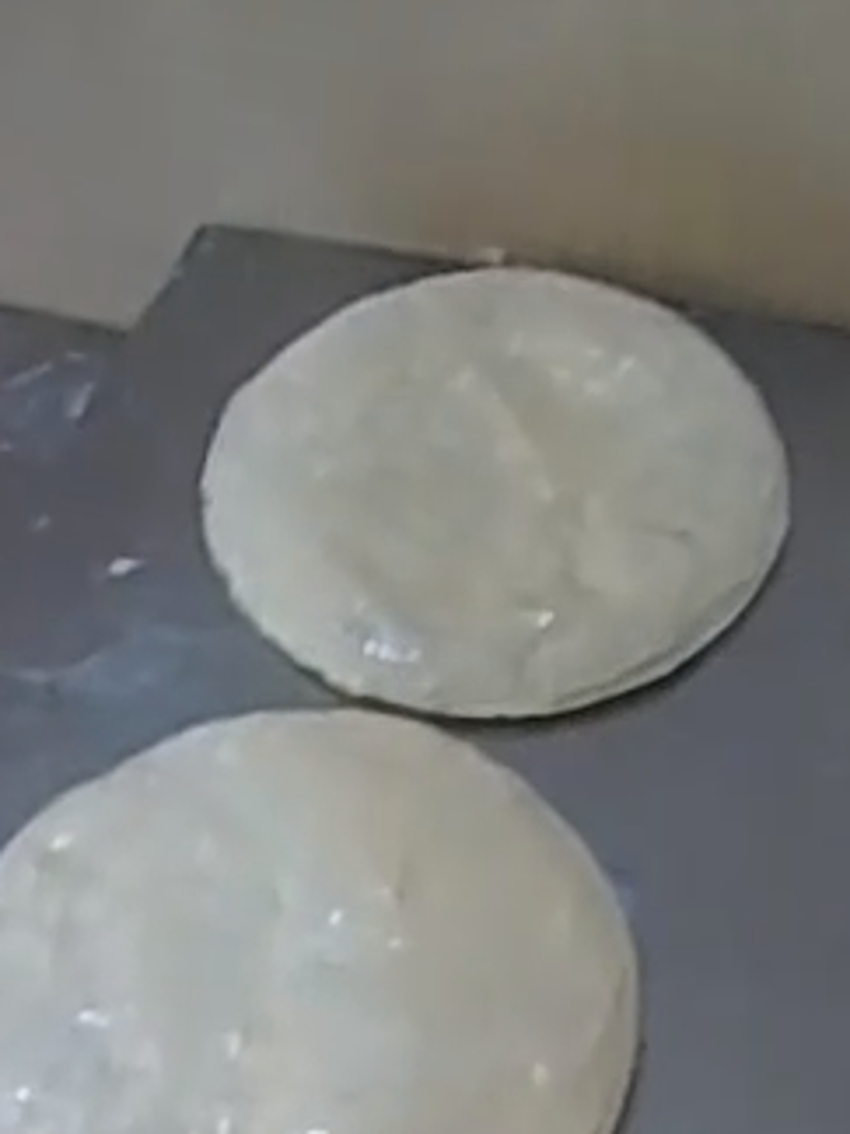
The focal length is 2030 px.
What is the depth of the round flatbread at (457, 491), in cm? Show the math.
Edge pixels: (198, 491), (789, 491)
Real size ≈ 21.5 cm
Size in pixels = 789 - 198 = 591 px
Depth = focal length · real size / size in pixels = 2030 · 21.5 / 591 = 73.8 cm
